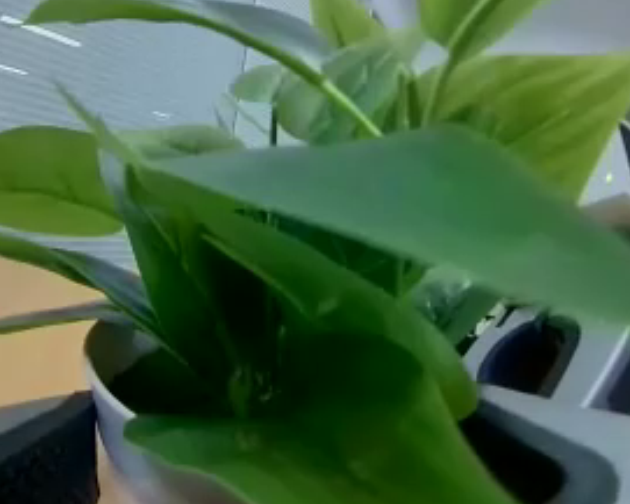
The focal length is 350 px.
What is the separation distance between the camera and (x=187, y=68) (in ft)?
3.112

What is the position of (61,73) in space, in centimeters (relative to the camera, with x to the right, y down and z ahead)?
(-58.8, -41.8, 63.4)

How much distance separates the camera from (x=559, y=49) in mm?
2366

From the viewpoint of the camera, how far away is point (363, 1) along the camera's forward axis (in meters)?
1.968

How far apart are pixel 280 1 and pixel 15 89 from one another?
1.129 meters

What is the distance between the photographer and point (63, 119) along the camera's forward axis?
0.671m

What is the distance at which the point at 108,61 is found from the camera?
2.385 feet

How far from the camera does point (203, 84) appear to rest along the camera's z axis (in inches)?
40.24

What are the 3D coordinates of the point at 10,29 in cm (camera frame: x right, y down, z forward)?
(-64.6, -47.7, 50.1)

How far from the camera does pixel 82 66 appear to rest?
0.672 metres

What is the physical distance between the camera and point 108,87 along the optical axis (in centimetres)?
74.7

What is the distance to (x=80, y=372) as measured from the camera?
0.704 feet

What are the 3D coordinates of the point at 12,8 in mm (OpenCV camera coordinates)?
(-641, -524, 487)
